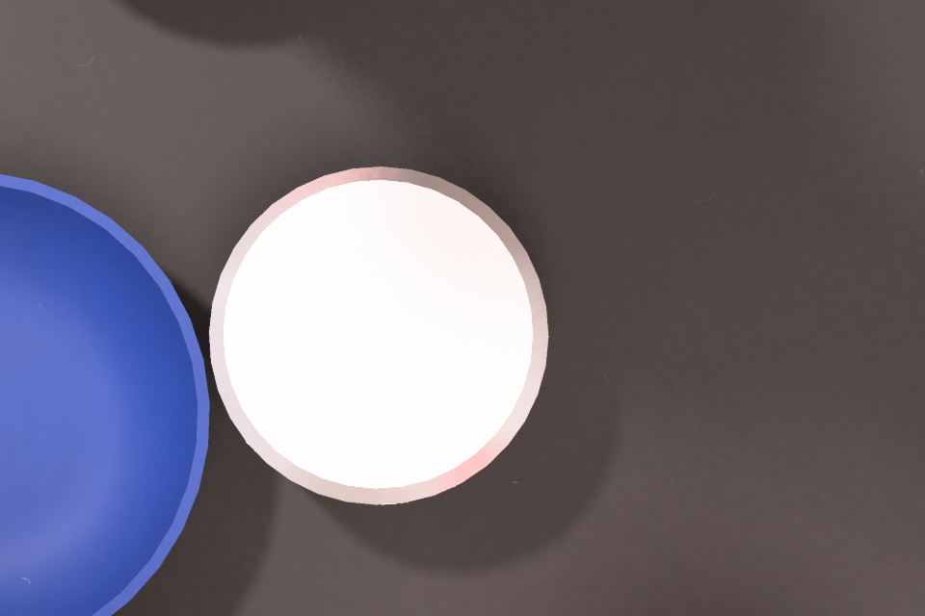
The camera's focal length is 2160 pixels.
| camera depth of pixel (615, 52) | 58 centimeters. |
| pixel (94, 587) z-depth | 55 centimeters. |
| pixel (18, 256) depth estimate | 57 centimeters. |
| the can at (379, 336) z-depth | 54 centimeters. |
